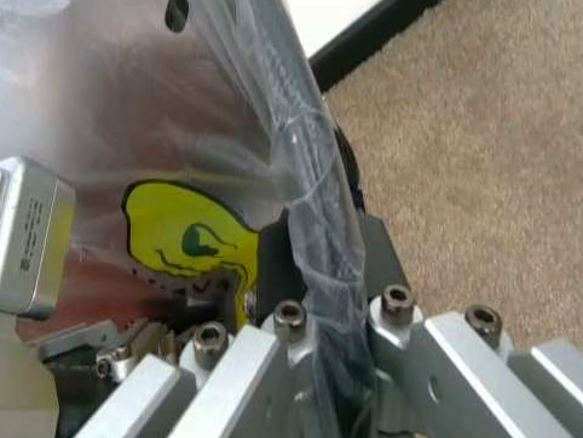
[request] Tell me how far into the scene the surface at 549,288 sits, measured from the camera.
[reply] 36.7 cm.
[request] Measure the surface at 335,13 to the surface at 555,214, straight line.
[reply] 28.4 cm.
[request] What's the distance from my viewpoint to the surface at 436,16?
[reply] 50.1 cm.
